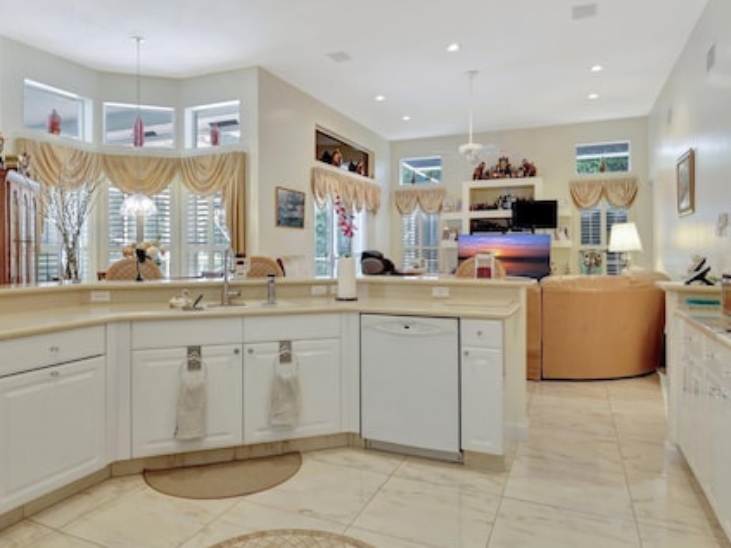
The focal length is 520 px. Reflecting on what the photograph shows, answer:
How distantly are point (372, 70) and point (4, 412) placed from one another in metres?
5.52

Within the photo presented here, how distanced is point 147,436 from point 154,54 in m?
4.62

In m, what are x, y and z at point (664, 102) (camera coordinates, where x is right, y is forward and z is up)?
(3.96, 7.15, 2.29)

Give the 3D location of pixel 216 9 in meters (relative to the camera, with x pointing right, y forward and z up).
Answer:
(-1.39, 4.67, 2.47)

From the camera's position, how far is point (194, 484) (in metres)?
2.84

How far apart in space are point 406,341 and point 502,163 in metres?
7.10

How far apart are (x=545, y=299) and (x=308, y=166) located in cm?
387

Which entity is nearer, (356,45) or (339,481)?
(339,481)

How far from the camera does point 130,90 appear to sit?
21.2 ft

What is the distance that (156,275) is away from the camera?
13.4ft

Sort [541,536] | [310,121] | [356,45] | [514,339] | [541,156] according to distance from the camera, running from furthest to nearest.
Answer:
1. [541,156]
2. [310,121]
3. [356,45]
4. [514,339]
5. [541,536]

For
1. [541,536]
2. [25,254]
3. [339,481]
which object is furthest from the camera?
[25,254]

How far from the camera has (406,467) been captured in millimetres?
3124

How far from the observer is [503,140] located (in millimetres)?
9804

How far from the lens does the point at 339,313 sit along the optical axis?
3.31 m

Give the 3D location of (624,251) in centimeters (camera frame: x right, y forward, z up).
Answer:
(412, 863, 38)

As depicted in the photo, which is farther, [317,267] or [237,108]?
[317,267]

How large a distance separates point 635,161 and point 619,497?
7672 millimetres

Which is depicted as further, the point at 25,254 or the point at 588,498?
the point at 25,254

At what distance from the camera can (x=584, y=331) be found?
5.18 metres

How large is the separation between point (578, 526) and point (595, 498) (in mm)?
351

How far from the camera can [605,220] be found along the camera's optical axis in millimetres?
9337

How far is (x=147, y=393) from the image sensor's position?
9.54ft
